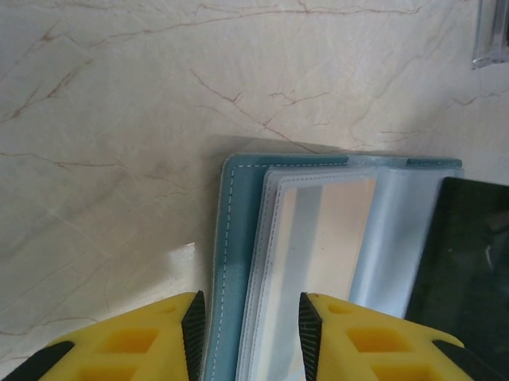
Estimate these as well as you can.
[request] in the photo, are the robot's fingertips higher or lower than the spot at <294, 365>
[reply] Higher.
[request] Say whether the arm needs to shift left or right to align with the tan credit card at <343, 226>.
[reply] right
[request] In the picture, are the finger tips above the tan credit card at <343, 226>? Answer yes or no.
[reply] No.
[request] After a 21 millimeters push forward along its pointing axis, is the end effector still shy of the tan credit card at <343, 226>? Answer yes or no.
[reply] Yes.
